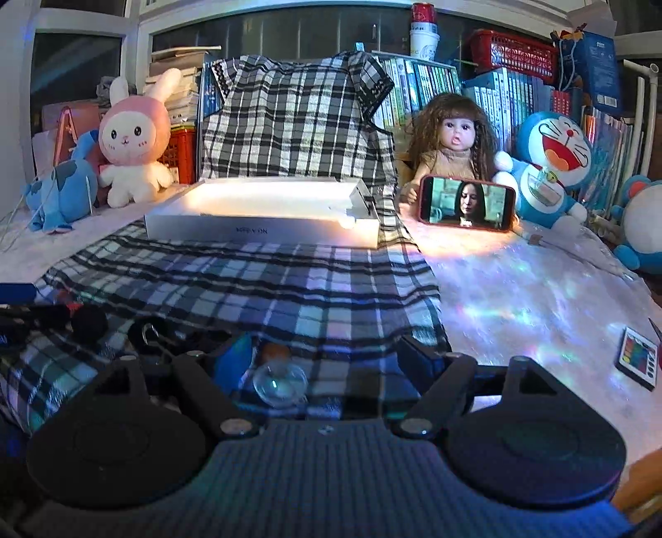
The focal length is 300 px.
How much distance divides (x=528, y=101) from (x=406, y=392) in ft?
2.260

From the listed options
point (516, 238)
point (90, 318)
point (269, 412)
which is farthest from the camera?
point (516, 238)

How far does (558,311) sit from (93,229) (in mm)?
656

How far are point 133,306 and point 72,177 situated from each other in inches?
16.10

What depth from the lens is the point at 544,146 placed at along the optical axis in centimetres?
43.2

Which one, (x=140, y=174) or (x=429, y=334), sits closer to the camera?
(x=429, y=334)

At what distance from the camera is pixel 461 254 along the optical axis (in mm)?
361

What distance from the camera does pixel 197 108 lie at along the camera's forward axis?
591mm

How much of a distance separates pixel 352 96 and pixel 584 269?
1.658ft

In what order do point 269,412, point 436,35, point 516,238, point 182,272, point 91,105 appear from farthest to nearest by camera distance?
point 436,35
point 91,105
point 516,238
point 182,272
point 269,412

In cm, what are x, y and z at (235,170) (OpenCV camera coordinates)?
(-18.1, -18.2, 57.3)

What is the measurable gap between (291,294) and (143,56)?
1030 mm

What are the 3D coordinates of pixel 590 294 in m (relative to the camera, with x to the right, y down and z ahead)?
(0.317, 0.038, 0.270)

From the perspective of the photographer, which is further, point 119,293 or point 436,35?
point 436,35

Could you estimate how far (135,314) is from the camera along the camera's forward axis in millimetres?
225

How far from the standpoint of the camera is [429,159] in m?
0.509

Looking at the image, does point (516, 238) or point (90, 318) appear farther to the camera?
point (516, 238)

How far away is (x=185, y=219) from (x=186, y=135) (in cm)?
36.4

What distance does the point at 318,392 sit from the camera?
173mm

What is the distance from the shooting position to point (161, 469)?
39 millimetres

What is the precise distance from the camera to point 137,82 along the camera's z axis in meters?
0.768

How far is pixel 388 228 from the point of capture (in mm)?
425

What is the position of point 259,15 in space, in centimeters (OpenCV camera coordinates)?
(-21.2, -77.6, 72.4)
